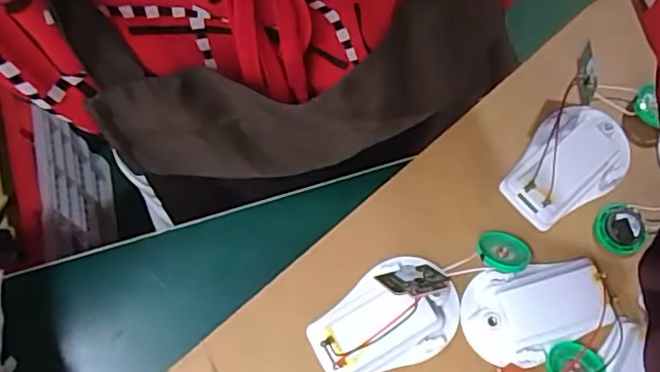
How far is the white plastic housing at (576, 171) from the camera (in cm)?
33.2
